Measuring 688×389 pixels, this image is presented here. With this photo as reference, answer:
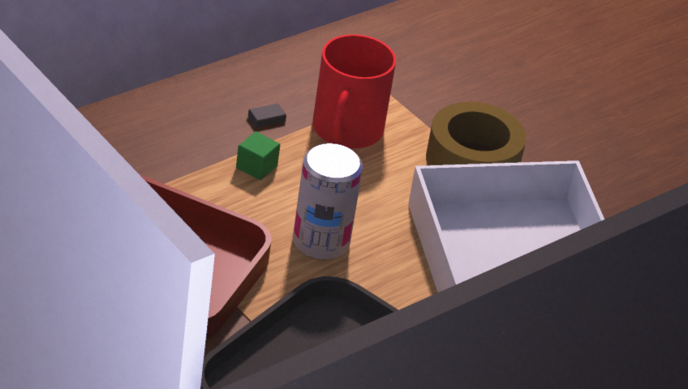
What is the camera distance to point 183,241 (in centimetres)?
142.4

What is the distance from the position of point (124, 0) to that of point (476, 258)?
656mm

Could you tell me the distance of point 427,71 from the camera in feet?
8.366

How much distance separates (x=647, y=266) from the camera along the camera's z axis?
1.689m

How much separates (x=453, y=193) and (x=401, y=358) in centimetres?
82.3

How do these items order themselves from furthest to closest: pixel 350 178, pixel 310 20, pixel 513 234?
pixel 310 20, pixel 513 234, pixel 350 178

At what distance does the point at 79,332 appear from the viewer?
5.272 ft

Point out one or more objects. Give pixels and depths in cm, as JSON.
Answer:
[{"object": "cube", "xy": [258, 156], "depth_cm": 232.0}, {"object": "can", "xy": [327, 201], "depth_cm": 218.6}]

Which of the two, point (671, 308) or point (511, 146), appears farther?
point (511, 146)

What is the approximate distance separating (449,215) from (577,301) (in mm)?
688

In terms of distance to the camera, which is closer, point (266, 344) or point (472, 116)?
point (266, 344)

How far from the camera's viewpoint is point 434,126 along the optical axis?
93.76 inches

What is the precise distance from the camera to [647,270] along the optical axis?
169.3 cm

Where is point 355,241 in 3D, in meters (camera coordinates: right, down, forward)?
(0.013, 0.054, 2.278)

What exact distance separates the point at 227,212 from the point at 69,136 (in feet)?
2.435

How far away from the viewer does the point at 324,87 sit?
2373mm

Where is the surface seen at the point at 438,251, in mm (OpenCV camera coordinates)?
(105, 64, 2220)

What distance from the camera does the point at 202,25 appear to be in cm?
275.3
